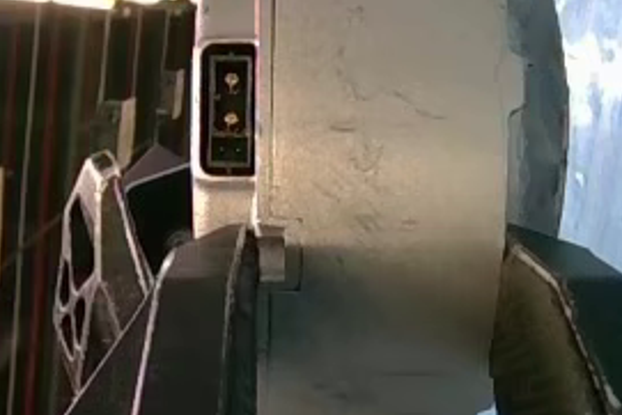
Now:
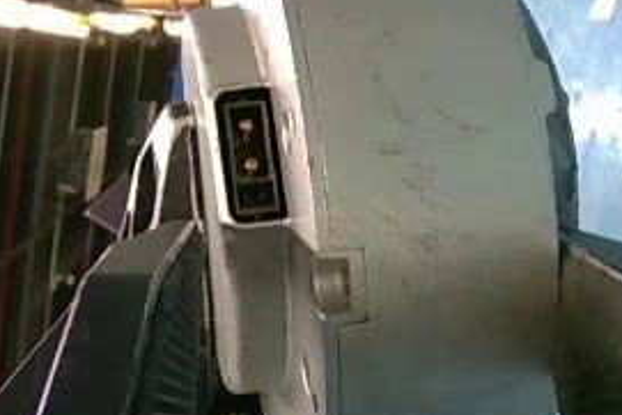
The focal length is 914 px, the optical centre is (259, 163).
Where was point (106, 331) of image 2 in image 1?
on the gripper
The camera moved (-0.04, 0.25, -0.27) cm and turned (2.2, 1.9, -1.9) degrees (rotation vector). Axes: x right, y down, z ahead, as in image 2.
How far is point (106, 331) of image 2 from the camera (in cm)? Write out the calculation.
Match in image 1: it moves with the camera, so can't triangulate
Depth ~ 7.6 cm
